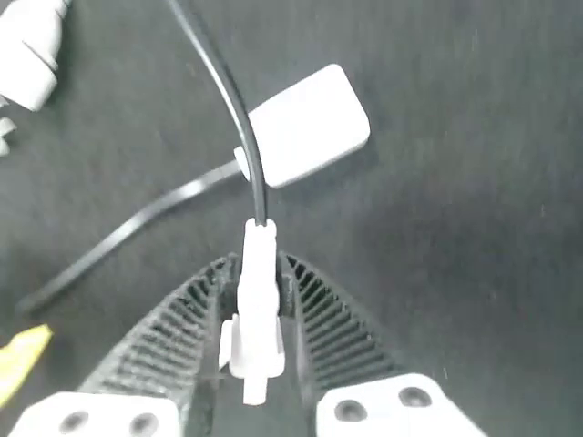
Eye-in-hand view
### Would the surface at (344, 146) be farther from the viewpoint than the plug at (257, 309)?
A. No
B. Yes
B

